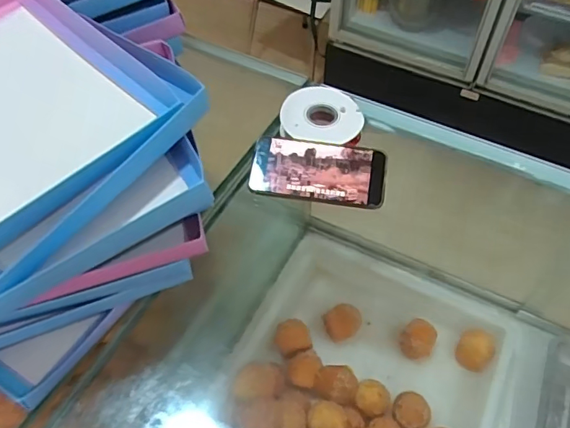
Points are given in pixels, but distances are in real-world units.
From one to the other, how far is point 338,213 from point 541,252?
689mm

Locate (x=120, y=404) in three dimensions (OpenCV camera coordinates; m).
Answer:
(-0.225, 0.262, 0.700)

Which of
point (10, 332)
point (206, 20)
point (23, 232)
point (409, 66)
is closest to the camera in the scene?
point (23, 232)

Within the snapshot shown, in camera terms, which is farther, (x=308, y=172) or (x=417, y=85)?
(x=417, y=85)

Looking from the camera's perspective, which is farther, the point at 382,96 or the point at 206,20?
the point at 206,20

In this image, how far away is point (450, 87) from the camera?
1.834 metres

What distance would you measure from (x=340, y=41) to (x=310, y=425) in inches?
62.41

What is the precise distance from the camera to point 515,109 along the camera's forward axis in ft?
5.772

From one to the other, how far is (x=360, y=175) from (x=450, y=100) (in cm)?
142.9

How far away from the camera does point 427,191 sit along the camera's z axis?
5.635 ft

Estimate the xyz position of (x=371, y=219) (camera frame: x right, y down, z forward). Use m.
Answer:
(0.312, 0.021, 1.768)

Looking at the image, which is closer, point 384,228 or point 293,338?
point 293,338

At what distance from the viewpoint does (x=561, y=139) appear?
1718 millimetres

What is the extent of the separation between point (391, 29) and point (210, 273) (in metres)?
1.473

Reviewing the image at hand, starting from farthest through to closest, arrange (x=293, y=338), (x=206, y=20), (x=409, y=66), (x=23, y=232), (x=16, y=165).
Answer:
(x=206, y=20) → (x=409, y=66) → (x=293, y=338) → (x=16, y=165) → (x=23, y=232)

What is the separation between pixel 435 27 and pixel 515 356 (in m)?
1.395

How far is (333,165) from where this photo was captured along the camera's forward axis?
59.6 centimetres

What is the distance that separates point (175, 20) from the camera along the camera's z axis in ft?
1.890

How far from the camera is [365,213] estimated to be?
1.761 metres

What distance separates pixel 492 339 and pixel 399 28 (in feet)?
4.593

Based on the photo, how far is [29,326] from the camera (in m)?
0.452

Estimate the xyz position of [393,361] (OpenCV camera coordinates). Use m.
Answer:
(0.187, 0.254, 0.843)

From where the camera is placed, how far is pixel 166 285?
19.06 inches
